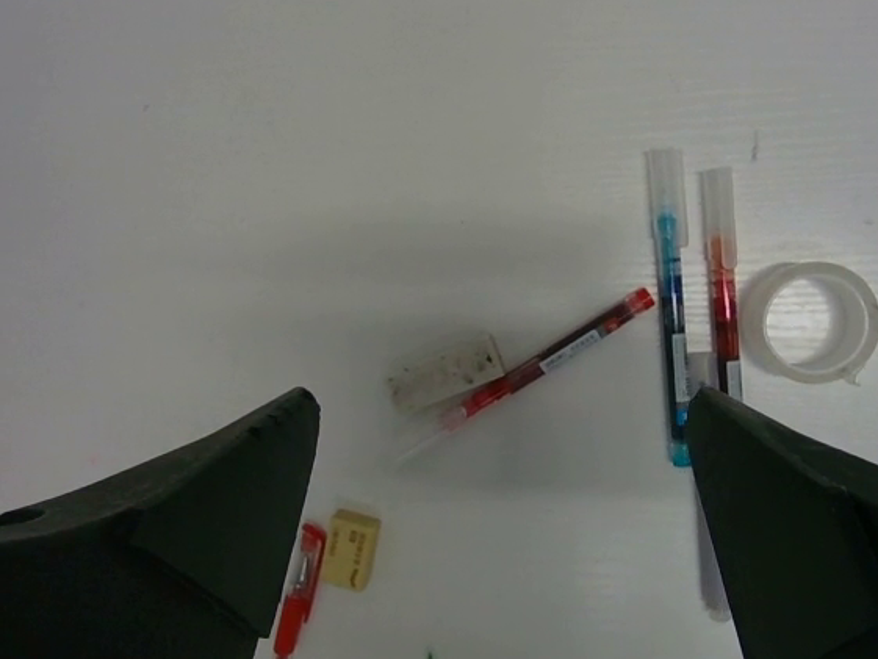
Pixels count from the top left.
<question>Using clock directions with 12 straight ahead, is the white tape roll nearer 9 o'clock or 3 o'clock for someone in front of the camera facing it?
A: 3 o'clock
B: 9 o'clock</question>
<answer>B: 9 o'clock</answer>
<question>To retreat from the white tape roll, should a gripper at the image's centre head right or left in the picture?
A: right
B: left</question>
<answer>B: left</answer>
